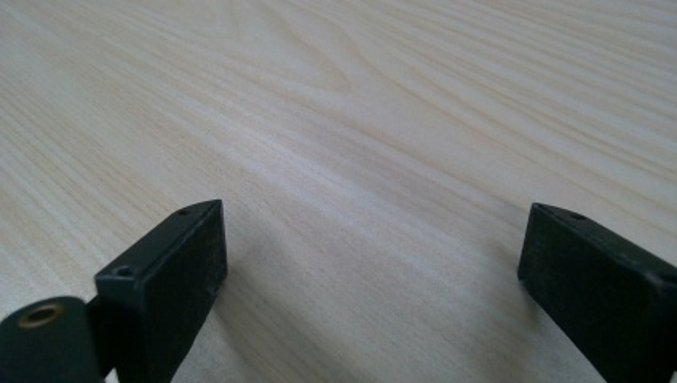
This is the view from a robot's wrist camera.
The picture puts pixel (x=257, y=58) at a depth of 6 inches.
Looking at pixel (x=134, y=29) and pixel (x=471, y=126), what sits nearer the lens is pixel (x=471, y=126).
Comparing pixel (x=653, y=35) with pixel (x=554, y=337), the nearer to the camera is pixel (x=554, y=337).
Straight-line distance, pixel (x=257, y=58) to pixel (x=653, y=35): 7 inches.
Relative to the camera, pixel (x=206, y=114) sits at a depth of 5 inches.
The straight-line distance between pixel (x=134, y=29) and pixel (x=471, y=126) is 6 inches.
